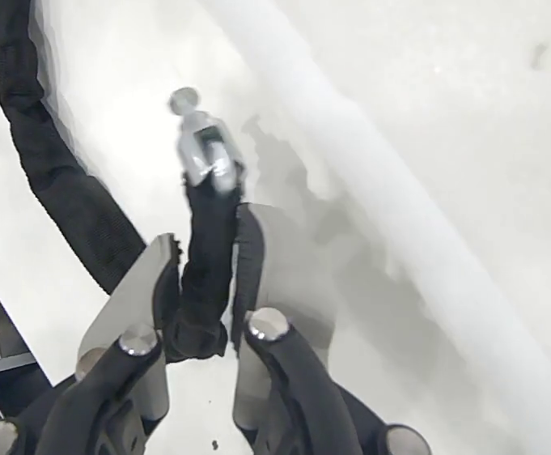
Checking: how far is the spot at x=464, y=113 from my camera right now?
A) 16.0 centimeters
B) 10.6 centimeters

B

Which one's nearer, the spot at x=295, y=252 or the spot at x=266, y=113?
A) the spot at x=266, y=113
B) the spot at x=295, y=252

B

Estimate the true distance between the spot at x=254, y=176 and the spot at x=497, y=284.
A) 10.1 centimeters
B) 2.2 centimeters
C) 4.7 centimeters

A

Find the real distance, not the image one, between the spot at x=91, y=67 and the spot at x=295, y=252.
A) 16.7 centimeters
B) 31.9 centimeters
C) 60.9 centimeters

A

